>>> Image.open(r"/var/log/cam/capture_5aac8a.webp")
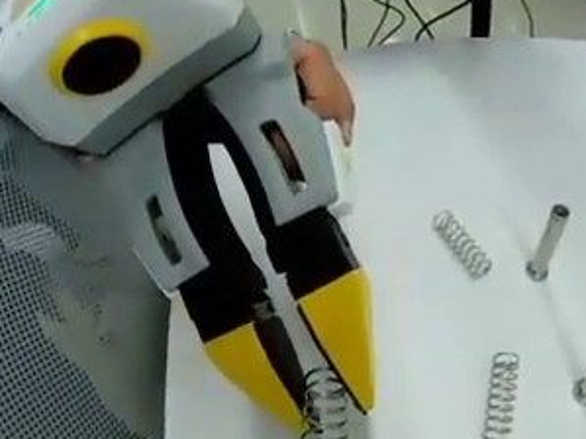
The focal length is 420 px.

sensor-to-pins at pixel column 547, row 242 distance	212 mm.
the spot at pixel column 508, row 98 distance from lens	385 mm.
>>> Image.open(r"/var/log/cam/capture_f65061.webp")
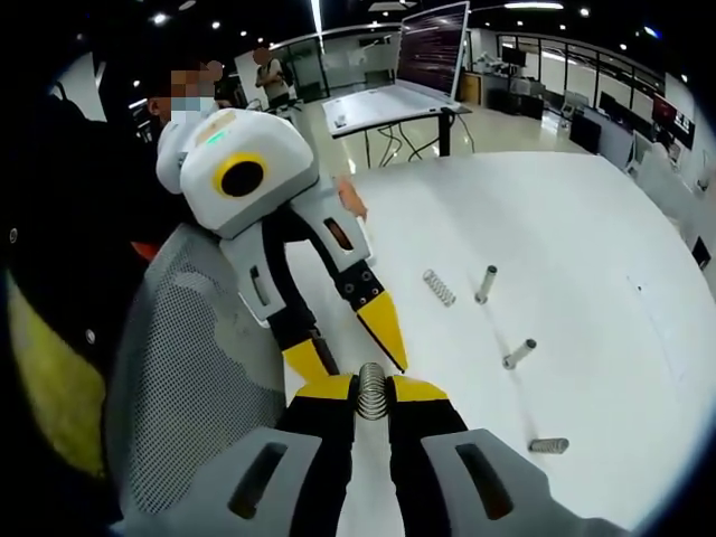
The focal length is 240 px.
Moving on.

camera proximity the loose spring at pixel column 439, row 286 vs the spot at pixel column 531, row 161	The loose spring at pixel column 439, row 286.
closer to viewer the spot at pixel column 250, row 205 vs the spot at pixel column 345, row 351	The spot at pixel column 250, row 205.
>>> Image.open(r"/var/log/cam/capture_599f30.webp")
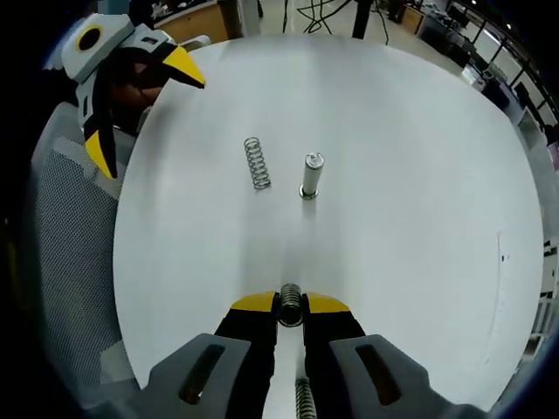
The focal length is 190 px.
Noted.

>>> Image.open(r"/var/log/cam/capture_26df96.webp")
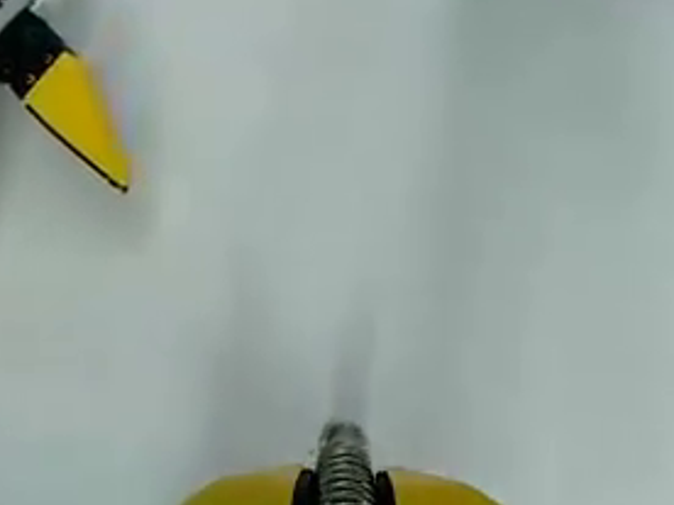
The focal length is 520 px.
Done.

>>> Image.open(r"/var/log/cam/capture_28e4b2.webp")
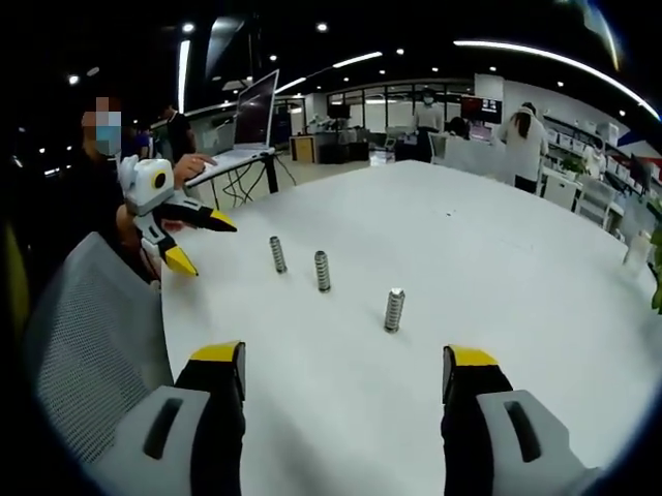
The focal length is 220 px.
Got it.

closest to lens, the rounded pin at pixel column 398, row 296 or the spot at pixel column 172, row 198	The rounded pin at pixel column 398, row 296.
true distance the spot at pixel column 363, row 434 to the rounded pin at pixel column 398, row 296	130 mm.
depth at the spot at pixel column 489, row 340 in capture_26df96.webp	190 mm.
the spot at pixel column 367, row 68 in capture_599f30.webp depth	215 mm.
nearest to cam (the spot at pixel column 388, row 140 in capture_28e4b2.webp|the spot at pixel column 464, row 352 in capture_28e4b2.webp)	The spot at pixel column 464, row 352 in capture_28e4b2.webp.
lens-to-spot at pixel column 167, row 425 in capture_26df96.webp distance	177 mm.
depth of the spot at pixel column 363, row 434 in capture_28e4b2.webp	131 mm.
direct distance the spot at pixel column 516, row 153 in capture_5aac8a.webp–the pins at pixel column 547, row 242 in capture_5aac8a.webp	138 mm.
